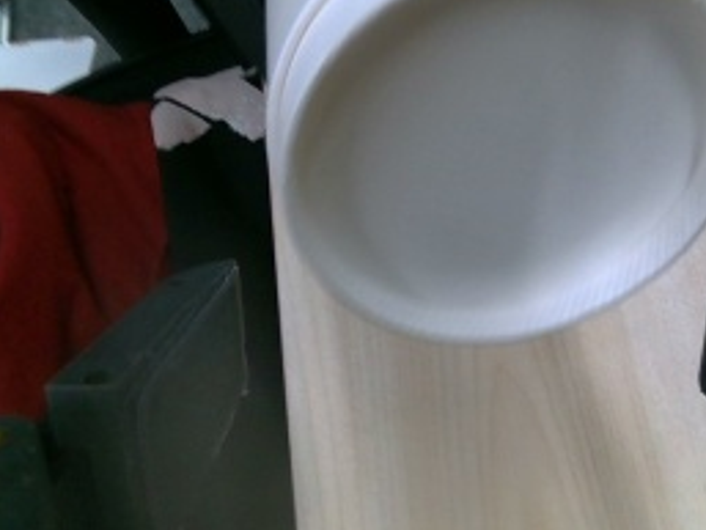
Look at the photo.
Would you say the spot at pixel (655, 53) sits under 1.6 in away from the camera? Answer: no
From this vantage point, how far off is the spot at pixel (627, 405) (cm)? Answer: 16 cm
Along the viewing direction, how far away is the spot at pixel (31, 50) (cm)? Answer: 100 cm
